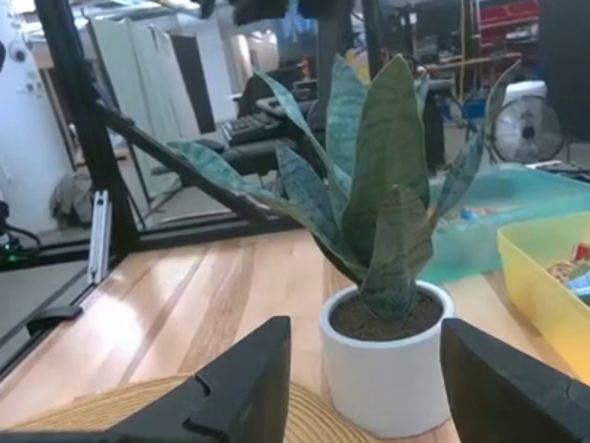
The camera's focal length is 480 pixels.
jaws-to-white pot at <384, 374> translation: 0.028 meters right, then 0.120 meters down, then 0.158 meters forward
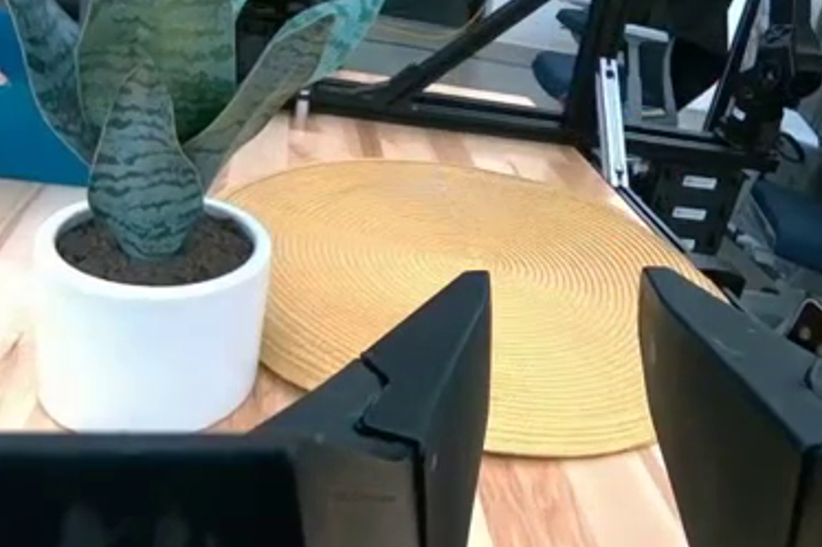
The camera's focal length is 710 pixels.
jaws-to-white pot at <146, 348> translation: 0.155 meters left, then 0.104 meters down, then 0.146 meters forward
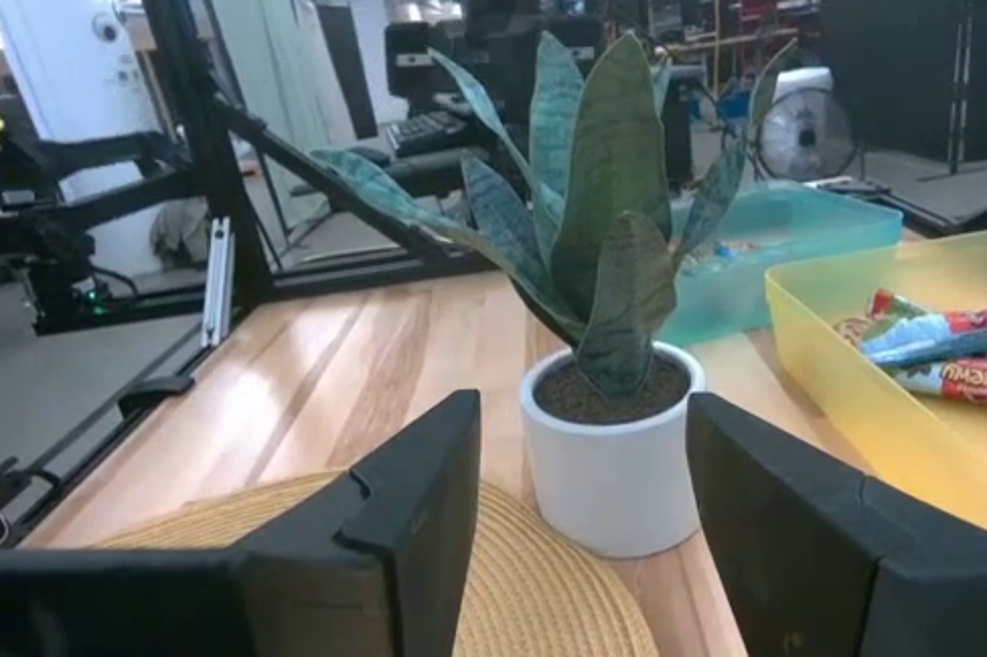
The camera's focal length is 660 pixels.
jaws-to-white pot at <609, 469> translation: 0.028 meters right, then 0.120 meters down, then 0.158 meters forward
